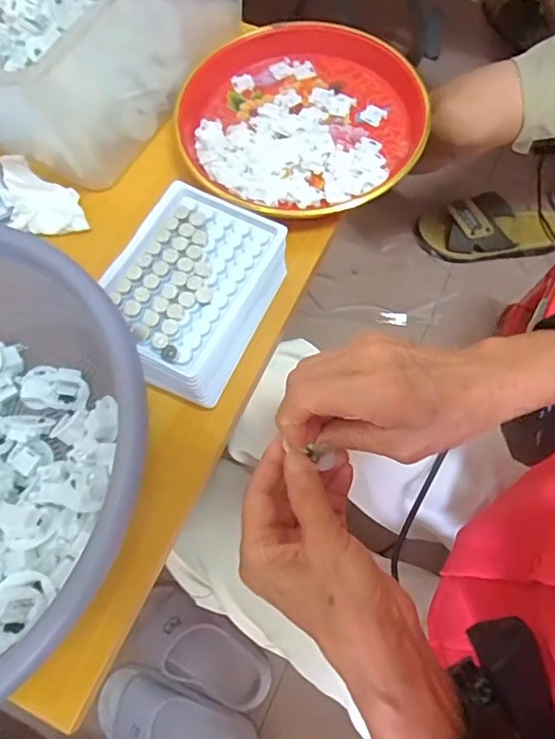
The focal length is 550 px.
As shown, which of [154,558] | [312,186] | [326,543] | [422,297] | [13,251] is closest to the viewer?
[326,543]

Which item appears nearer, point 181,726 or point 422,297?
point 181,726

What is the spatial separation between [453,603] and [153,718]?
1.786 feet

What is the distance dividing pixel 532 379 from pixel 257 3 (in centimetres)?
107.3

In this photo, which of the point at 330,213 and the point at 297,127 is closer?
the point at 330,213

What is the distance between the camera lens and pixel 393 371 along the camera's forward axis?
0.887ft

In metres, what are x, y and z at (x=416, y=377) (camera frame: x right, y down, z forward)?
(0.071, 0.004, 0.273)

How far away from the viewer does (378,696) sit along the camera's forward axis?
0.239 m

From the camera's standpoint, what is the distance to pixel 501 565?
0.344 meters

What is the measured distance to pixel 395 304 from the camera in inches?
38.63

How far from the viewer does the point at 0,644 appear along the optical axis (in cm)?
32.7

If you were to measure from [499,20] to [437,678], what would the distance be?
1412mm

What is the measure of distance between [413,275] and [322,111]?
1.738 ft

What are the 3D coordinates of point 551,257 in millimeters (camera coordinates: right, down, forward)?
(503, -206, 969)

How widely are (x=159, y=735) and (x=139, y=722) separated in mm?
31

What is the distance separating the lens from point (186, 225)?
0.405 meters

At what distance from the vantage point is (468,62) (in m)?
1.201

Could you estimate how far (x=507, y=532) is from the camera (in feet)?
1.124

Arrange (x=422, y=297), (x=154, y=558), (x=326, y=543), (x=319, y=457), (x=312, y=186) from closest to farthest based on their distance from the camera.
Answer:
1. (x=326, y=543)
2. (x=319, y=457)
3. (x=154, y=558)
4. (x=312, y=186)
5. (x=422, y=297)

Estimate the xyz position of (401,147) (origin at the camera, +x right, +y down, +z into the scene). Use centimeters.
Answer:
(11.3, -20.1, 49.1)

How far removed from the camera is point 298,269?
1.564 feet

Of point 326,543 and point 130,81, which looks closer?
point 326,543

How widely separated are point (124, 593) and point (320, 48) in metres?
0.510
